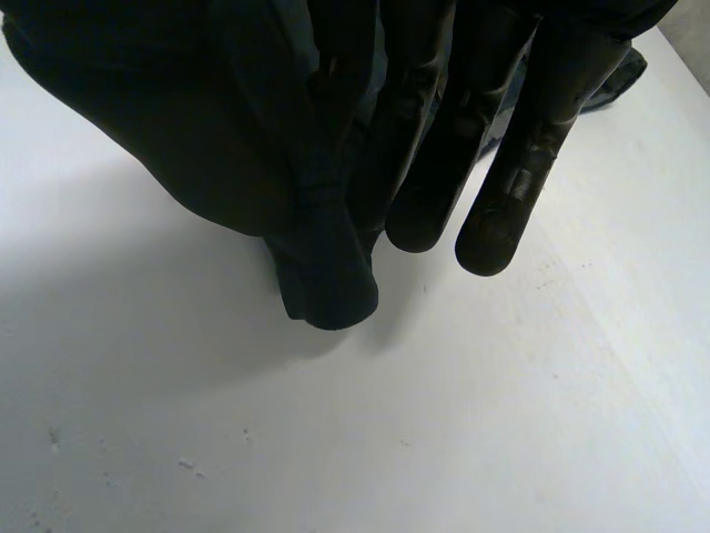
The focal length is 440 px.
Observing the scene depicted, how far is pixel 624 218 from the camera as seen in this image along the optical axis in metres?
0.289

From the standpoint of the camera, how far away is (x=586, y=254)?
0.246 m

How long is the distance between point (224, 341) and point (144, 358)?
22 millimetres

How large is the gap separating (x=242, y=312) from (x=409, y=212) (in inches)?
2.36

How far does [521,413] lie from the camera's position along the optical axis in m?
0.173

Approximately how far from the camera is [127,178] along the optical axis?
13.6 centimetres

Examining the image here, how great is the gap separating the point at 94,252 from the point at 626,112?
42.7 cm

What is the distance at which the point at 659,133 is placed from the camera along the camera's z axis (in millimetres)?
405

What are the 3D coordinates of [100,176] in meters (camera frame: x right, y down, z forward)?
(-0.077, -0.027, 0.133)

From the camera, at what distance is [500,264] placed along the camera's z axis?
114mm

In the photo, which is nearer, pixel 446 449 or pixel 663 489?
pixel 446 449

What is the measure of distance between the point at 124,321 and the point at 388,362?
85mm

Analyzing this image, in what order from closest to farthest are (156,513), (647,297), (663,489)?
1. (156,513)
2. (663,489)
3. (647,297)

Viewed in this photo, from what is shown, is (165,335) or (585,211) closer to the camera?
(165,335)

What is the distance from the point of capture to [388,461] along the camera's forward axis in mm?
138

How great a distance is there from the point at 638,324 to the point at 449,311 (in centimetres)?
13.9

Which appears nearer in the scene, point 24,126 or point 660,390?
point 24,126

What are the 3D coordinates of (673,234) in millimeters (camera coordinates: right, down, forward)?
(239, -21, 320)

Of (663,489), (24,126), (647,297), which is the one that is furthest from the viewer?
(647,297)

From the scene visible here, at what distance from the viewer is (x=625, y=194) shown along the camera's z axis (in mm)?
306

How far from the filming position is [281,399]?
0.428ft

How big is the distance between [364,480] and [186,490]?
0.169 feet

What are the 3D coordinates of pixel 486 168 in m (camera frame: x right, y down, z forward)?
(0.072, -0.050, 0.231)
